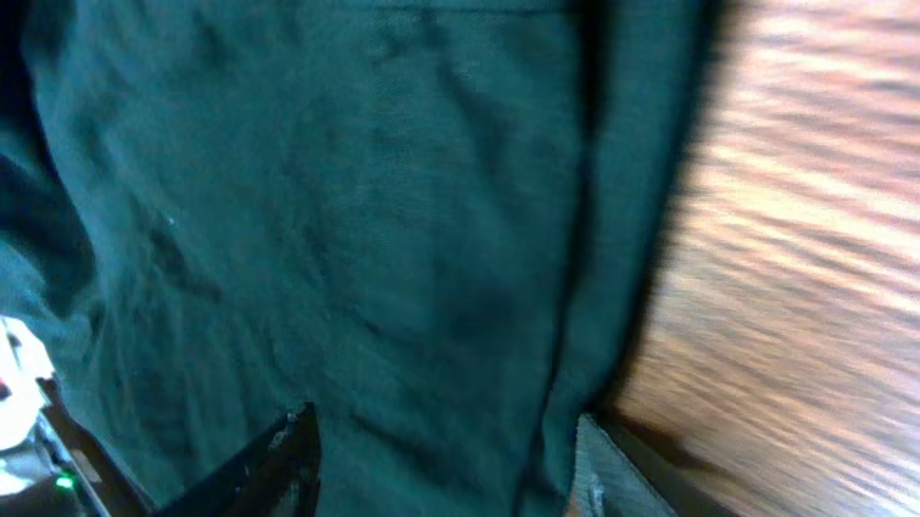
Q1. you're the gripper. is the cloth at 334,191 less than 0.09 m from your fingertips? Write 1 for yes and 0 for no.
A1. 1

